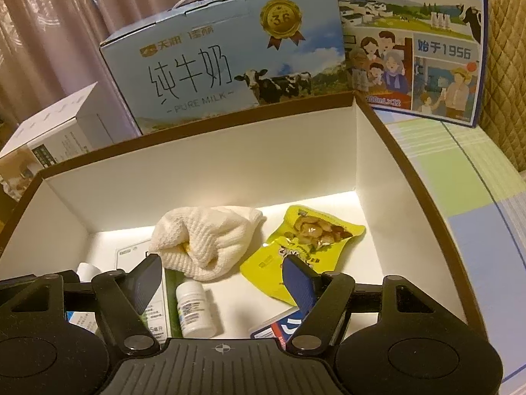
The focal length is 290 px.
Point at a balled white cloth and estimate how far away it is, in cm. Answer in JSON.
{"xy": [198, 241], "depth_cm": 24.0}
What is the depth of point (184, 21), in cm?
26.4
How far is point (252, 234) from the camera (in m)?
0.264
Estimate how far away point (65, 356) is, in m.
0.047
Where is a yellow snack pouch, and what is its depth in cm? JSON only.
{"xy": [311, 234], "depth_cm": 24.6}
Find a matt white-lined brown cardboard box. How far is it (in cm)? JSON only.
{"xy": [323, 153], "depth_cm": 25.2}
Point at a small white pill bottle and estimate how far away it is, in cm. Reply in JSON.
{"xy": [194, 312], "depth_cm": 21.7}
